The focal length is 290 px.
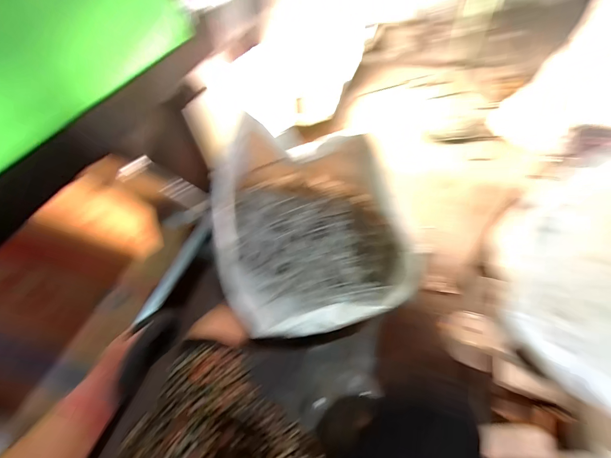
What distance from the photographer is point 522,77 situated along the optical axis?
5.336ft

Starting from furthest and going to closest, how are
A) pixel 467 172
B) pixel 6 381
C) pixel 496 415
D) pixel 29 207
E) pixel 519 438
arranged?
pixel 467 172
pixel 6 381
pixel 496 415
pixel 519 438
pixel 29 207

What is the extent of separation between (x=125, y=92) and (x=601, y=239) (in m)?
0.923

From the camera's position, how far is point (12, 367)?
3.053ft

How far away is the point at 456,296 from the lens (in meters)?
1.074

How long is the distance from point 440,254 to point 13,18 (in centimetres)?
150.6

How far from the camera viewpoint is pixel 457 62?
151.2cm

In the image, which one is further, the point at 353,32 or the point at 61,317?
the point at 353,32

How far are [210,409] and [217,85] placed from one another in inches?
43.09

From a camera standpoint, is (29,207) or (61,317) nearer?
(29,207)

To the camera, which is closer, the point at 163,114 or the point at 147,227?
the point at 163,114

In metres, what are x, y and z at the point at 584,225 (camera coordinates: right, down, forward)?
(0.450, -0.006, 0.470)

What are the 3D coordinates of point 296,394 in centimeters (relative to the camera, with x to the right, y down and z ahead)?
(-2.6, 45.9, 80.9)

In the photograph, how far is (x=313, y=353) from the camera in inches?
33.13

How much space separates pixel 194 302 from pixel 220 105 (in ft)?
2.611

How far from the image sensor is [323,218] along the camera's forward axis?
107.6 centimetres

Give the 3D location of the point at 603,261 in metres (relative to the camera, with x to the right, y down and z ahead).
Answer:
(0.461, 0.050, 0.451)

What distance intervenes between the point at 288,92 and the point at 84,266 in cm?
117.0

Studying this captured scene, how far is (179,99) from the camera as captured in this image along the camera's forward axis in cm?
96.6

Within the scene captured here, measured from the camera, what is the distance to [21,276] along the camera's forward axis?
31.37 inches

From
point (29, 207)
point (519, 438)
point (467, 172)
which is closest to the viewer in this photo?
point (29, 207)

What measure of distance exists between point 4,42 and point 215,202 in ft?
1.537

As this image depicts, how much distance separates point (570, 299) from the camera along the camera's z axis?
0.444m
